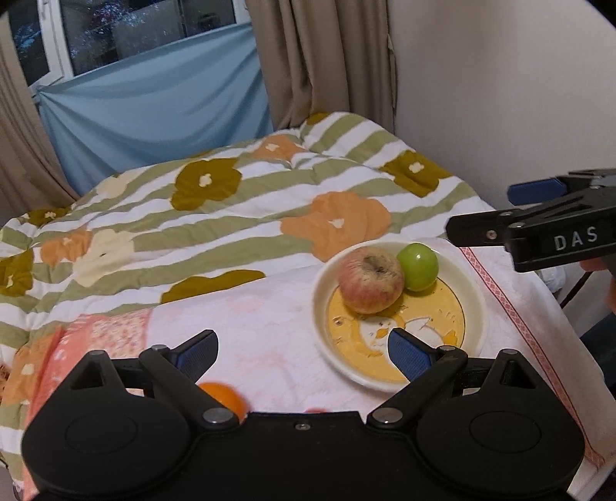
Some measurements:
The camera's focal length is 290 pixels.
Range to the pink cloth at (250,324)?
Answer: Somewhere near 32.8 centimeters.
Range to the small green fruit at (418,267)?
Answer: Somewhere near 30.4 centimeters.
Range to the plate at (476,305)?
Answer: Somewhere near 27.9 centimeters.
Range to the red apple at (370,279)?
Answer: Somewhere near 27.3 centimeters.
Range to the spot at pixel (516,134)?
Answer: Somewhere near 66.5 centimeters.
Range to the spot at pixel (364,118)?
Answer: Somewhere near 100.6 centimeters.
